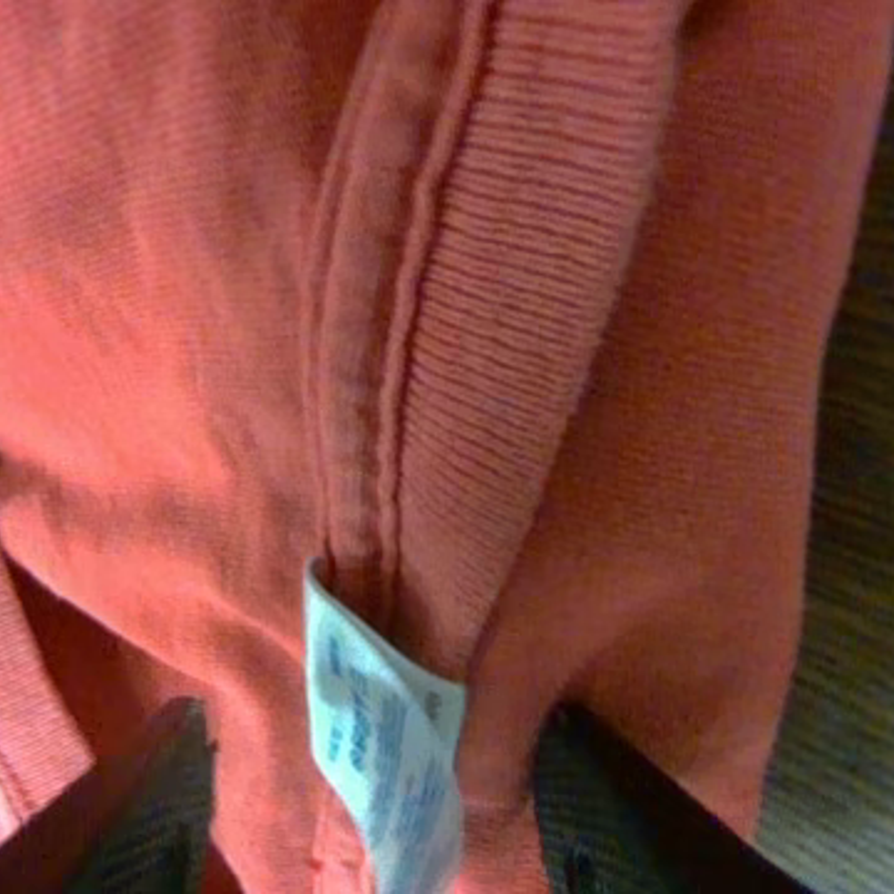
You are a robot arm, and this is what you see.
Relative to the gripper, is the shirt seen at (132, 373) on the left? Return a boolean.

True

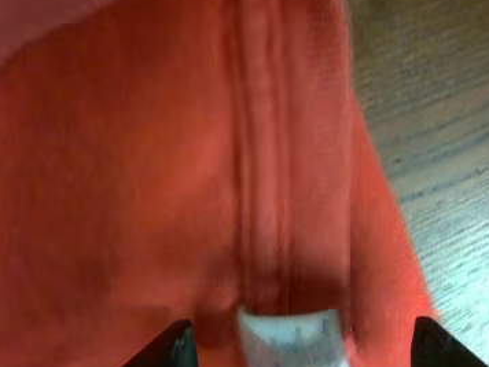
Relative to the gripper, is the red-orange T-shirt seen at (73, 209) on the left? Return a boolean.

True

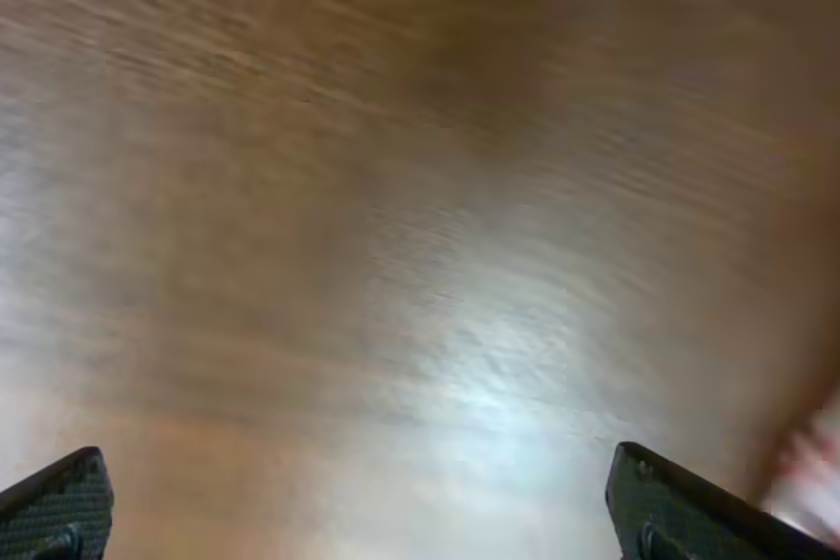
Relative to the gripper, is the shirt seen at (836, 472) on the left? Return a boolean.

False

